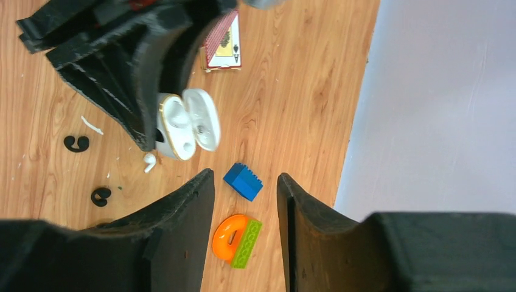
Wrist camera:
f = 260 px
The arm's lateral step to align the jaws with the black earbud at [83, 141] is 211 mm left.
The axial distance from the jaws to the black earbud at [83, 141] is 129 mm.
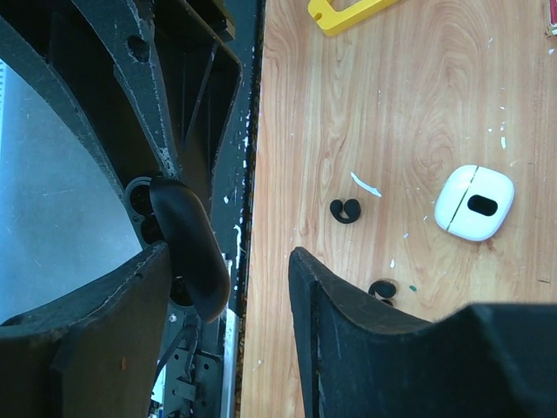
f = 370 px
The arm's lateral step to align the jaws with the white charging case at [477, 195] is 174 mm right.
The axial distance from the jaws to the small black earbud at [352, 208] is 127 mm.
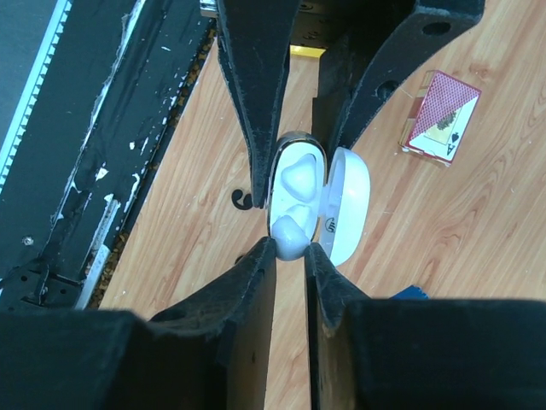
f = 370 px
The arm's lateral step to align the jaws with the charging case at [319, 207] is 12 mm right.
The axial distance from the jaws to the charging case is 19 mm.
